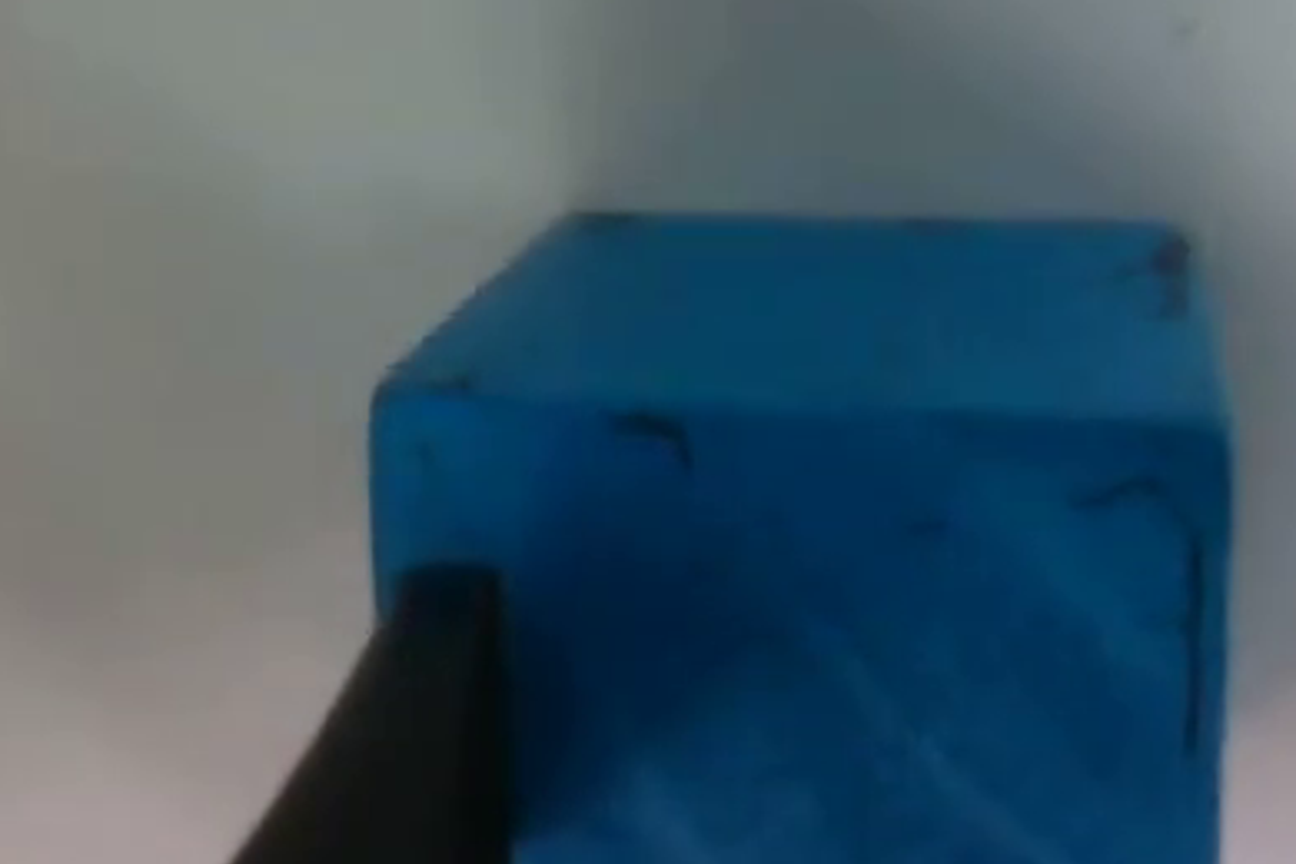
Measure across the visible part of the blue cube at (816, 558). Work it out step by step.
Actual size ≈ 4.6 cm
Endpoints: (373, 558), (1227, 558)
Size in the image = 1227 - 373 = 854 px
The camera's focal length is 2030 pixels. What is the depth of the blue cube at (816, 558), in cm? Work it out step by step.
Depth = focal length · actual size / size in the image = 2030 · 4.6 / 854 = 10.9 cm
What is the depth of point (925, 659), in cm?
11.0
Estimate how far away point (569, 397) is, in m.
0.112
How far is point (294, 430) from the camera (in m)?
0.170
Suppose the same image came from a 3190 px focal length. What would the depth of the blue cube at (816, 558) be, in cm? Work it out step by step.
Depth = focal length · actual size / size in the image = 3190 · 4.6 / 854 = 17.2 cm
